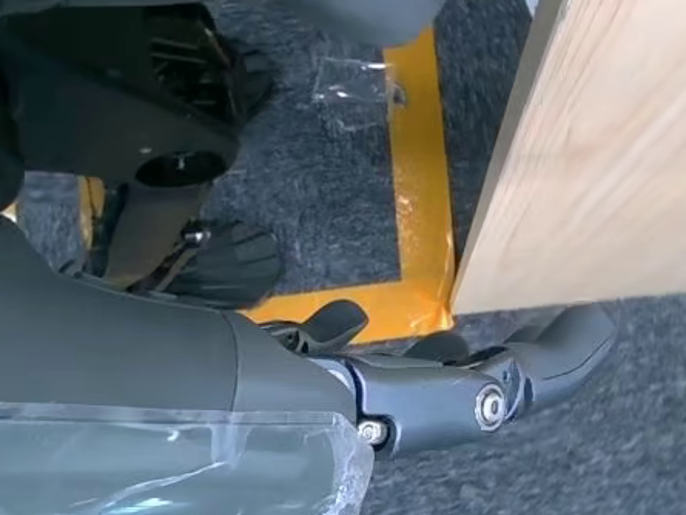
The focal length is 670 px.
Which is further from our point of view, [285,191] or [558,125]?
[285,191]

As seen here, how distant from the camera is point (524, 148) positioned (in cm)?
23.3

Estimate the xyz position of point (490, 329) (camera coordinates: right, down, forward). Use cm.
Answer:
(15.9, 7.6, 69.7)

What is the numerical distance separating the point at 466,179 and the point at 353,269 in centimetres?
15.9

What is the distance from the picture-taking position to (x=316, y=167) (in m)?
0.747

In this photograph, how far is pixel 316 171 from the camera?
74.6 cm

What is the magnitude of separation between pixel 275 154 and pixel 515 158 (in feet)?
1.761

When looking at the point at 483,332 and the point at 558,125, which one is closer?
the point at 558,125

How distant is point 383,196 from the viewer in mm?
734

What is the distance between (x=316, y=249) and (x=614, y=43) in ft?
1.902

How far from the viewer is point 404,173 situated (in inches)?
28.97

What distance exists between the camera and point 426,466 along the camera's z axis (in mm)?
678

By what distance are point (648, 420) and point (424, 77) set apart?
0.448 m

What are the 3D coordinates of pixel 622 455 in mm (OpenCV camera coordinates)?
(288, 204, 656)

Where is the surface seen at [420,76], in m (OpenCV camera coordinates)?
(0.091, -0.210, 0.756)

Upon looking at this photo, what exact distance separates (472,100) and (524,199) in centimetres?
47.4

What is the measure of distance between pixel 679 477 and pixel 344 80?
559 mm

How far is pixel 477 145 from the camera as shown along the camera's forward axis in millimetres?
734

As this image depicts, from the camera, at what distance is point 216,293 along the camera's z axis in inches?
28.00

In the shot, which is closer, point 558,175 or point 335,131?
point 558,175

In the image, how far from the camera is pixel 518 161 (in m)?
0.245
